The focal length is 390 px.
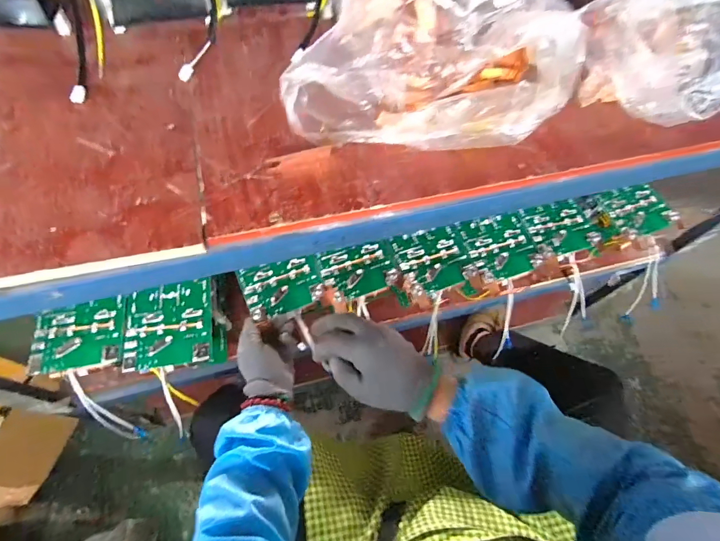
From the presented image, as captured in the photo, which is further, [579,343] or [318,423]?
[579,343]

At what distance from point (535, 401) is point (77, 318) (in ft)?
2.118

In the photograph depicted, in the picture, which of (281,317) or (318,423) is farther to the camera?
(318,423)

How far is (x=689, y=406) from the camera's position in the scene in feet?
3.962

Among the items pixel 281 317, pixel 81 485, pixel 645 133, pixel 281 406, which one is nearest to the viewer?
pixel 645 133

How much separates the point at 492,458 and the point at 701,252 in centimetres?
182.8

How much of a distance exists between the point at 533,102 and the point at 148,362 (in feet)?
1.995

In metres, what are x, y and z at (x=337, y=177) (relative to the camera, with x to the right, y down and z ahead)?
(-0.024, -0.097, 0.405)

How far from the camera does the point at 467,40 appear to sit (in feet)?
1.190

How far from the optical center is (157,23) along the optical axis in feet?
1.668

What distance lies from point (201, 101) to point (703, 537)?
58.9 cm

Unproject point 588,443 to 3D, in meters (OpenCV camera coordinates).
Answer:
(0.218, 0.165, 0.371)

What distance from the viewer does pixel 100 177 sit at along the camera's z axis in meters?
0.391

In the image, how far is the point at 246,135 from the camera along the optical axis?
0.427 meters

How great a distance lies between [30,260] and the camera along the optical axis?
1.139ft

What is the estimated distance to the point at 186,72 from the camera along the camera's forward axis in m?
0.457

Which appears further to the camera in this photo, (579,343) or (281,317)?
(579,343)

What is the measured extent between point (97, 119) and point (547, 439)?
57.9cm

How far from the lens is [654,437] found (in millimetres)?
1242

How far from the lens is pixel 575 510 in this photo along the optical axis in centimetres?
35.6

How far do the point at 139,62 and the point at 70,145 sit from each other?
0.144 metres

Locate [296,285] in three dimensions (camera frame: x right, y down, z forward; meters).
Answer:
(-0.106, 0.025, 0.642)

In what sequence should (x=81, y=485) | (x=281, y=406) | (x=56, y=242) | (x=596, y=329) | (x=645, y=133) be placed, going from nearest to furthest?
1. (x=56, y=242)
2. (x=645, y=133)
3. (x=281, y=406)
4. (x=81, y=485)
5. (x=596, y=329)
